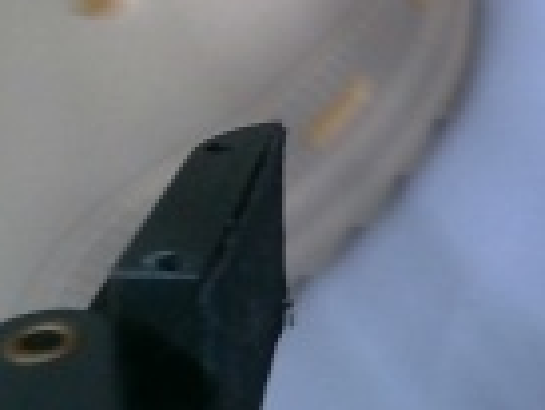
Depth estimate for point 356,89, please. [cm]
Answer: Maybe 17 cm.
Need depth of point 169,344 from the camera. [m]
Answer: 0.07 m or so.
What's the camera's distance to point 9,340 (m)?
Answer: I'd estimate 0.07 m.
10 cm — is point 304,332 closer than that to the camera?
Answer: no
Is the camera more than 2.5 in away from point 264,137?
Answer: yes
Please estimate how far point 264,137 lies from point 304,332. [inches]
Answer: Roughly 4 in.
